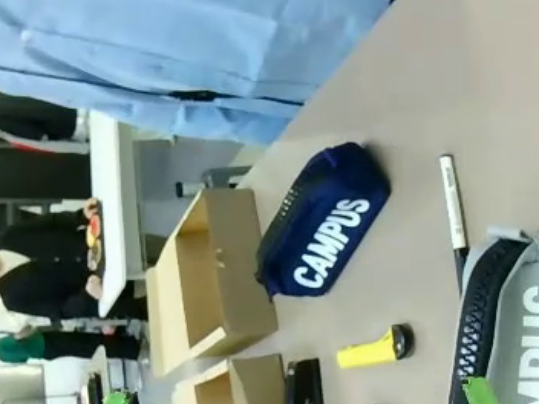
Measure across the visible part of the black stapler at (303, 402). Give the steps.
Physical span ~ 5.1 cm
Opposite edges: (285, 402), (323, 402)
Apparent span = 323 - 285 = 38 px
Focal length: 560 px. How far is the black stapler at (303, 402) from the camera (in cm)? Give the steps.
Distance from the camera = focal length * physical span / apparent span = 560 * 5.1 / 38 = 75.2 cm
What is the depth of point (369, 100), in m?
0.618
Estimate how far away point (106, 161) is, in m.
2.352
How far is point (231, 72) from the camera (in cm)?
73.3
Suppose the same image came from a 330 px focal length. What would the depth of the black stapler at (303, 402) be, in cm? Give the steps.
Distance from the camera = focal length * physical span / apparent span = 330 * 5.1 / 38 = 44.3 cm
